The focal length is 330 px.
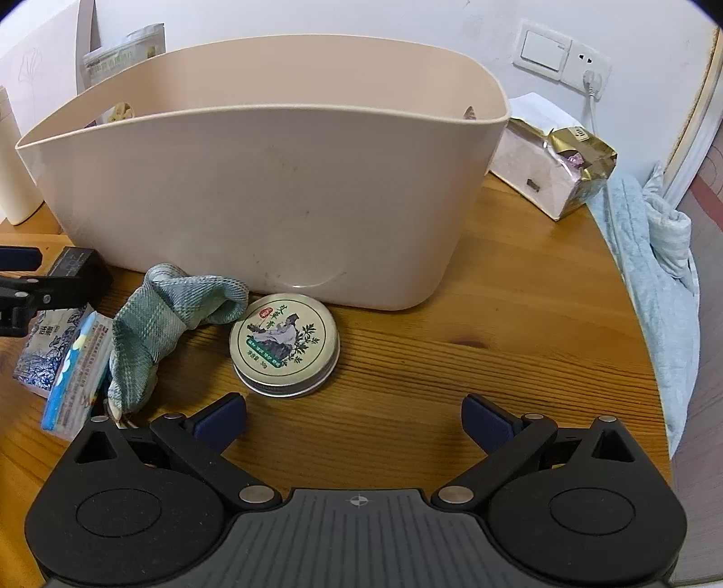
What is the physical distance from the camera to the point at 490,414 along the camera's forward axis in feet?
0.353

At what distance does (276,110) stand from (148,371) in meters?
0.108

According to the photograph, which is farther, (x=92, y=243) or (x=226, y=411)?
(x=92, y=243)

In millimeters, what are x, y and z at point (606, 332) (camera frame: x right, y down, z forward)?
(179, 10, 196)

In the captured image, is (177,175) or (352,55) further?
(352,55)

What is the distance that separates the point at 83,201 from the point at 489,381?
24.6 centimetres

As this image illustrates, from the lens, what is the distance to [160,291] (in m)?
0.128

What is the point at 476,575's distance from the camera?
0.037 meters

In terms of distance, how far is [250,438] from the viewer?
146 mm

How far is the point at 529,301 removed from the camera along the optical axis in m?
0.206

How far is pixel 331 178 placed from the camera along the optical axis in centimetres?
10.9

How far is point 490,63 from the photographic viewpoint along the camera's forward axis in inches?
15.40

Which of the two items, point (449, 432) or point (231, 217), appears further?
point (449, 432)

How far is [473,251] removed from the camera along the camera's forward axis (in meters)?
0.229

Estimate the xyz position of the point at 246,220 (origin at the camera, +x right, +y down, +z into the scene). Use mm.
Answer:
(-46, -41, 132)

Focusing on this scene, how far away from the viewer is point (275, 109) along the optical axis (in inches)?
3.40

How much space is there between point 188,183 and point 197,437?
9.5 cm

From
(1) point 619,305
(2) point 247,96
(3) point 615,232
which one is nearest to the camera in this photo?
(1) point 619,305

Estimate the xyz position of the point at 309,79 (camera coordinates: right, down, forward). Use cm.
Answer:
(-4.2, -20.8, 23.9)

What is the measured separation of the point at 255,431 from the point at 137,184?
0.415ft

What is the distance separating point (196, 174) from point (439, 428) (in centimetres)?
15.5

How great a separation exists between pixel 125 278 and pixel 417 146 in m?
0.208

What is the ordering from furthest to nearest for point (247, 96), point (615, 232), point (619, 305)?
point (615, 232) > point (247, 96) > point (619, 305)
